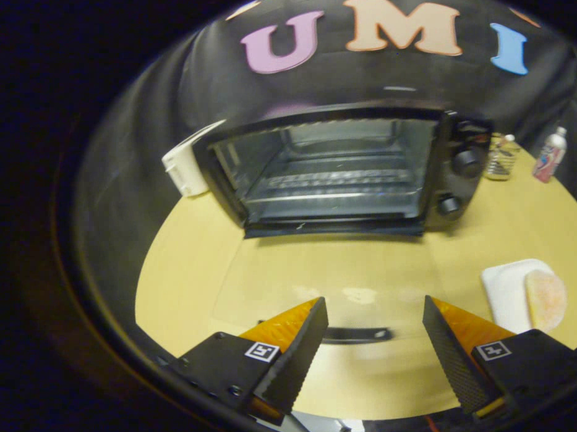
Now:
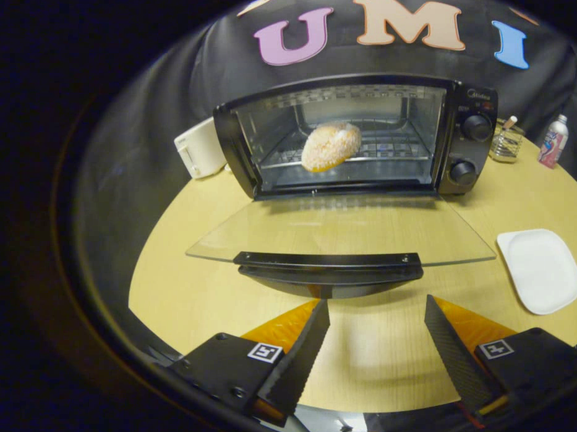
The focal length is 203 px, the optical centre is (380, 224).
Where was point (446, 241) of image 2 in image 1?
[430, 278]
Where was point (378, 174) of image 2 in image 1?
[364, 206]
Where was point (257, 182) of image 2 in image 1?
[244, 215]
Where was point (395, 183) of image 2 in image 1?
[380, 218]
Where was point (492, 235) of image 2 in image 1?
[477, 270]
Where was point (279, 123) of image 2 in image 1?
[265, 145]
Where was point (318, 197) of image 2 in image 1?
[304, 230]
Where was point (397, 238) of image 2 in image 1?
[381, 275]
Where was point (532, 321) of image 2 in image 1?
hidden
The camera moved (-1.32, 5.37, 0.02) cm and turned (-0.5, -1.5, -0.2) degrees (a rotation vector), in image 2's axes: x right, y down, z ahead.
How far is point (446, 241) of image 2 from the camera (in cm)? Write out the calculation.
In image 1: (430, 278)
Lens distortion: too large to triangulate
Estimated depth: about 25.5 cm
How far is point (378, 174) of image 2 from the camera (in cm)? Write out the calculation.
In image 1: (364, 206)
Lens distortion: too large to triangulate
Estimated depth: about 29.3 cm
